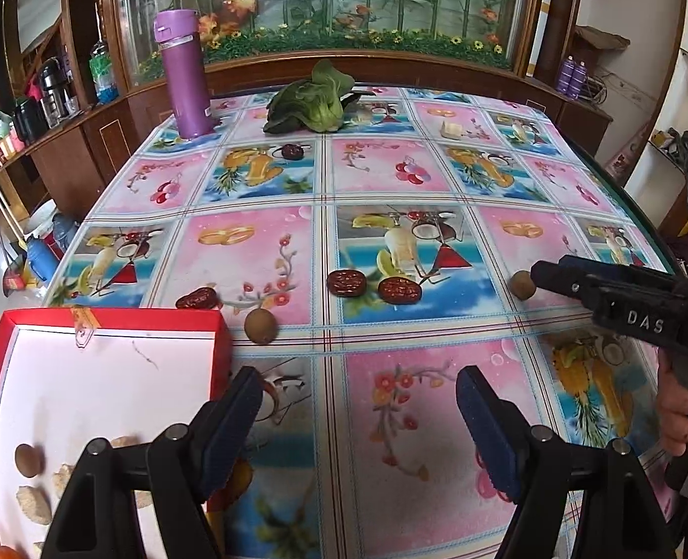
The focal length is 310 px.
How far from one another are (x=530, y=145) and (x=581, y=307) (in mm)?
345

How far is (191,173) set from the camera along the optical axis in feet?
1.091

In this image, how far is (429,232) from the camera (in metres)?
0.263

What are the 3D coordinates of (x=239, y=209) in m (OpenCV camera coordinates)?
(-0.102, -0.069, 0.282)

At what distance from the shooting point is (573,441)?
14.0 centimetres

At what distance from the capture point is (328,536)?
11.7 cm

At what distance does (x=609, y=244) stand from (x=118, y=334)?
0.511 meters

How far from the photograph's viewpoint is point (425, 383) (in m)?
0.177

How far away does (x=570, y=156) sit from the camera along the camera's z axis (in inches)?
16.47

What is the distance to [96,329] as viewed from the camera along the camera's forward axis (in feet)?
0.588

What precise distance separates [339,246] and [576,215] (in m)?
0.307

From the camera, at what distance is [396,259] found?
0.793ft

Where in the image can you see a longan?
(28,460)

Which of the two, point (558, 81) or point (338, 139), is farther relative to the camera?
point (558, 81)

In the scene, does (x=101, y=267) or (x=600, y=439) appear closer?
(x=600, y=439)

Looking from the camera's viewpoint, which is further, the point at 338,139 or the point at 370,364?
the point at 338,139

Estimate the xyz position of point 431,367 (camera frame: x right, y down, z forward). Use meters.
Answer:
(0.056, 0.056, 0.184)

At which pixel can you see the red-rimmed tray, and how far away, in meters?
[219,341], 0.159 meters

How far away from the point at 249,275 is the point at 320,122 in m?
0.252
